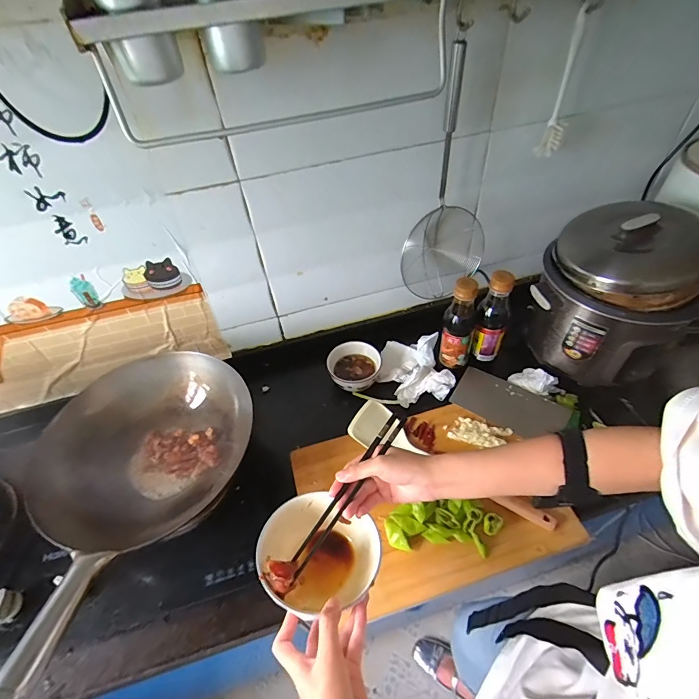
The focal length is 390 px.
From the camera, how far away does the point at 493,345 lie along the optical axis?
0.832 meters

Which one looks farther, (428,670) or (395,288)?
(428,670)

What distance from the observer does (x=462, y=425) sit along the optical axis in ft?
2.526

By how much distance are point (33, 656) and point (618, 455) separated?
0.647m

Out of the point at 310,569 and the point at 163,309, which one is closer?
the point at 310,569

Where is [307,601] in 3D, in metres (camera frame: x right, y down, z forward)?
(-0.048, 0.289, 0.446)

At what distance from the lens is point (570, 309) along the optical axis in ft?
2.434

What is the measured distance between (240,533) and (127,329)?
460 mm

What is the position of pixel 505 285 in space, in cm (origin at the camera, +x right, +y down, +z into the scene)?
(29.5, -12.1, 73.6)

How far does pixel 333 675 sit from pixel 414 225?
0.731m

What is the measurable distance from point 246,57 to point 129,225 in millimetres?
344

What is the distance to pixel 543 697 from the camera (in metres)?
0.369

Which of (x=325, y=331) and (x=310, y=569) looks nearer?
(x=310, y=569)

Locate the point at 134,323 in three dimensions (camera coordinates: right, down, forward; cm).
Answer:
(-43.4, -5.2, 78.7)

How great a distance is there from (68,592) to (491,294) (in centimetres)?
79.9

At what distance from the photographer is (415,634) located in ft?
4.111

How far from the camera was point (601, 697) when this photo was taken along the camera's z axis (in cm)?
28.7

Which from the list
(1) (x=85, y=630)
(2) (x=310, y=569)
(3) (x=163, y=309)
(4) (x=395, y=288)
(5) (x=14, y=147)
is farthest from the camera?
(4) (x=395, y=288)

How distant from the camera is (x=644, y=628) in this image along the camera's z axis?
0.259m

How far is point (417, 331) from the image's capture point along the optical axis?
1.013 meters

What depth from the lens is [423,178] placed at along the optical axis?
2.366 ft

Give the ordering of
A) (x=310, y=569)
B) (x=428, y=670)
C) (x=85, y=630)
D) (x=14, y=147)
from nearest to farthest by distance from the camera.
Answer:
(x=310, y=569)
(x=14, y=147)
(x=85, y=630)
(x=428, y=670)

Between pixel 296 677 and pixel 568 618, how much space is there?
0.313 m
